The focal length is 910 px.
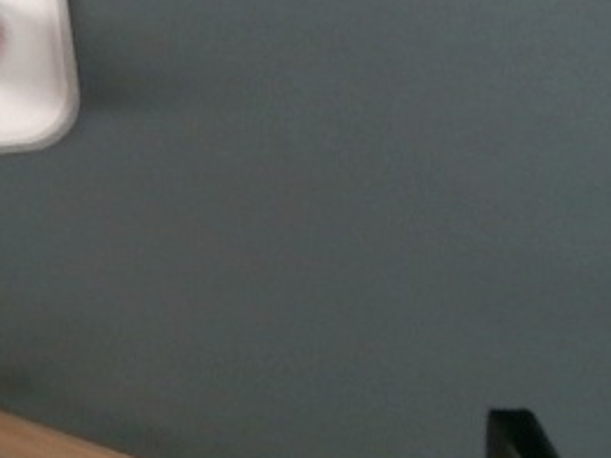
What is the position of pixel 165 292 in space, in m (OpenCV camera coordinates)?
(-0.095, 0.042, 0.619)

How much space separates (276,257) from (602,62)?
0.262 m

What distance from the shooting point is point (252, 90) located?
0.589m

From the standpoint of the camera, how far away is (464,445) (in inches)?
27.27

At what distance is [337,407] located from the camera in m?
0.666

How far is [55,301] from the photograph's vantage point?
0.608 m

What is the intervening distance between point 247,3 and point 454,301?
0.257 m

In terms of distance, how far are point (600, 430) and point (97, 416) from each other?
371mm

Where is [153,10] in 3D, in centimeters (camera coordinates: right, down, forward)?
(-9.7, -14.0, 56.4)

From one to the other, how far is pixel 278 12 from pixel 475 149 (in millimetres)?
166

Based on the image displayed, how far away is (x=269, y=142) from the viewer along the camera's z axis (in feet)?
1.971

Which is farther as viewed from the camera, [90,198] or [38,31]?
[90,198]

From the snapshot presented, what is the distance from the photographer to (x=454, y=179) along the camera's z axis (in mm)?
631

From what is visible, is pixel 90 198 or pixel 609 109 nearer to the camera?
pixel 90 198

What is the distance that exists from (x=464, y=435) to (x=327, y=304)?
0.488ft

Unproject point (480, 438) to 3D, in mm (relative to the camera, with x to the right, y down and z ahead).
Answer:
(127, 151, 693)

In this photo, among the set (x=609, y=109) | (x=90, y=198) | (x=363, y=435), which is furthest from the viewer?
(x=363, y=435)

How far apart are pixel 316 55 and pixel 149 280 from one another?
0.188 m

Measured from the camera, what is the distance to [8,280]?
1.963ft

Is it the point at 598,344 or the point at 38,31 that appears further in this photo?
the point at 598,344

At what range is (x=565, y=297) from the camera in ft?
2.202

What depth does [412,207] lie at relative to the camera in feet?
2.071

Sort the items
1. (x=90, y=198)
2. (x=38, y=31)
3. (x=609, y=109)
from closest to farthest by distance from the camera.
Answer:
(x=38, y=31), (x=90, y=198), (x=609, y=109)
